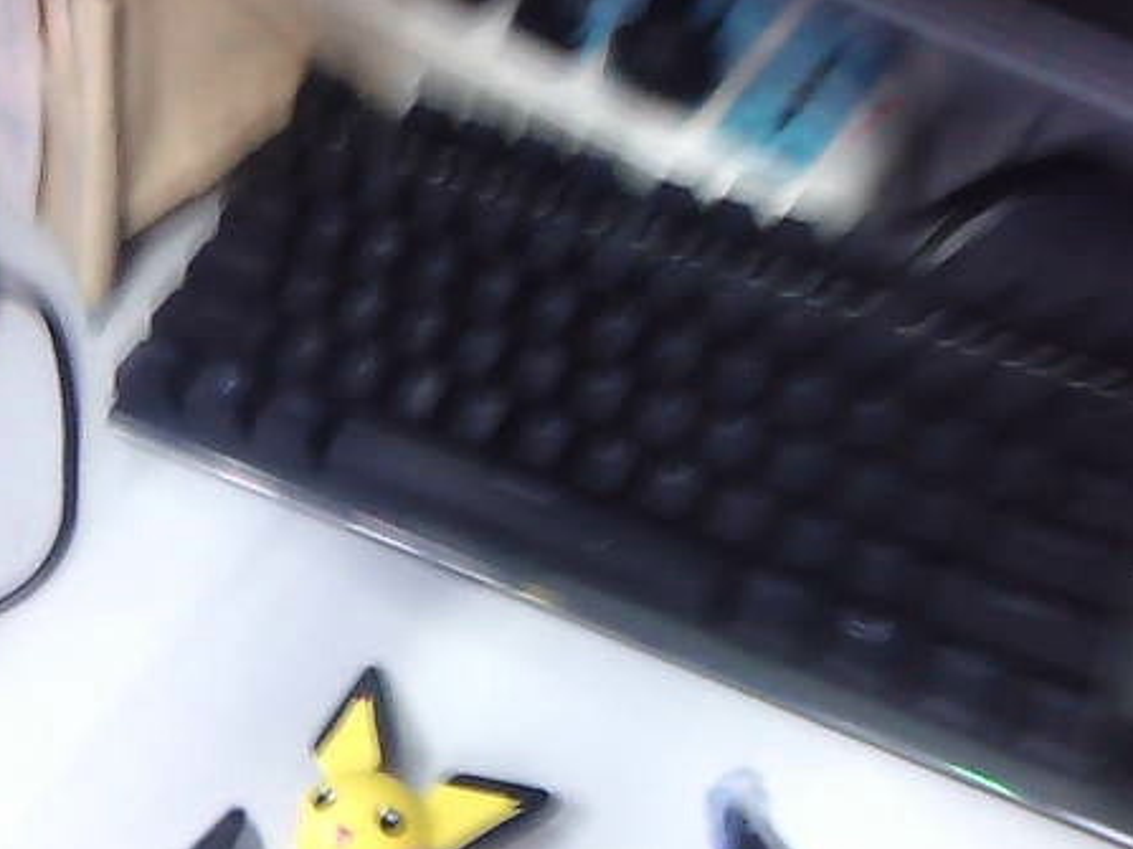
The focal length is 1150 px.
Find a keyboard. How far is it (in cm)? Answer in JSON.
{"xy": [746, 442], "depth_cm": 31.5}
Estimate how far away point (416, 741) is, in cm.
31.7
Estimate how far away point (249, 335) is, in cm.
34.6
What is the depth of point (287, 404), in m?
0.334
